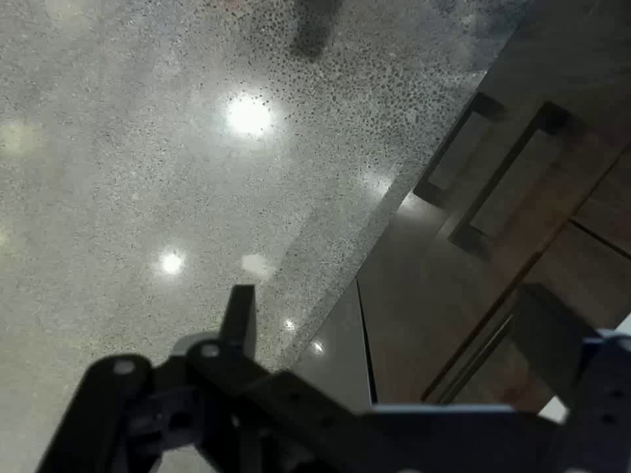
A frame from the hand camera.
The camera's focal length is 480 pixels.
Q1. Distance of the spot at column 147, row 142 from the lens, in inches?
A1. About 42.8 inches

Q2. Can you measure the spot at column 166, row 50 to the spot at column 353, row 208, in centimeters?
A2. About 53.8 centimeters

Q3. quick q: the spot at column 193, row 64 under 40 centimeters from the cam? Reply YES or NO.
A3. NO

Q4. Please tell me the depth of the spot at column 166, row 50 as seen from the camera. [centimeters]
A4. About 101.2 centimeters

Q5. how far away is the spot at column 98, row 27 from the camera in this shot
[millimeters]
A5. About 993 millimeters

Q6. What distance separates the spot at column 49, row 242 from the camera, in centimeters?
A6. About 116.7 centimeters

